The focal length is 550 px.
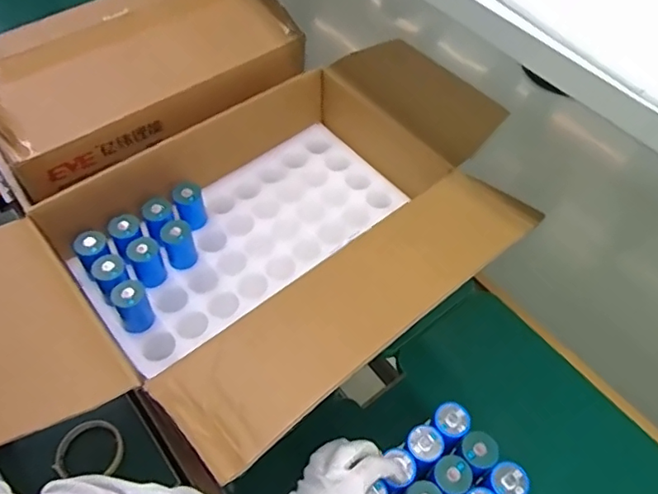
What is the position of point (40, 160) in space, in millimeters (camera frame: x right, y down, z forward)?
(-390, -116, 753)

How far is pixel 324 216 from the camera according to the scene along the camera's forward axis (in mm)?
851

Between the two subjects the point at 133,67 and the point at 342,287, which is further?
the point at 133,67

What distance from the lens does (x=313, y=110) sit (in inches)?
35.66

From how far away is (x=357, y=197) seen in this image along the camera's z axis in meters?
0.867

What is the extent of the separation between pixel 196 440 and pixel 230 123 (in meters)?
0.472

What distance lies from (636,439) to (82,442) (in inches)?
30.91

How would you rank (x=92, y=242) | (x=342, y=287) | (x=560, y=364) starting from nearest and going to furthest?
(x=342, y=287) → (x=92, y=242) → (x=560, y=364)

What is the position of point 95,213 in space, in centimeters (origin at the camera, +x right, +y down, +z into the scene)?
(-31.6, -4.5, 75.4)

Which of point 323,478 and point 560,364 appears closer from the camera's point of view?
point 323,478

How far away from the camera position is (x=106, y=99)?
2.851ft

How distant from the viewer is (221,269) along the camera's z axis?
78.9cm

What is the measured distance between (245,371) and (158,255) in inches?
11.26

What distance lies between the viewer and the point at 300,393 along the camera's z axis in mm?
521

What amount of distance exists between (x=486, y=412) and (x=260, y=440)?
0.414 meters

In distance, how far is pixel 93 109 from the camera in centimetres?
87.1

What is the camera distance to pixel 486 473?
1.950 feet

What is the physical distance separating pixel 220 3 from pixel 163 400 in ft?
2.138

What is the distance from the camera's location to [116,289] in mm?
686

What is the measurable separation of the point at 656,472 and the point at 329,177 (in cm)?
63.5

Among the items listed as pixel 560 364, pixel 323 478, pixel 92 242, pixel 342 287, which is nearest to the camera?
pixel 323 478

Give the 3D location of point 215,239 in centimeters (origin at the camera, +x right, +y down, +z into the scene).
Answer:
(-16.5, -1.1, 81.2)

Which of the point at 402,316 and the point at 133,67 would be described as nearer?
the point at 402,316
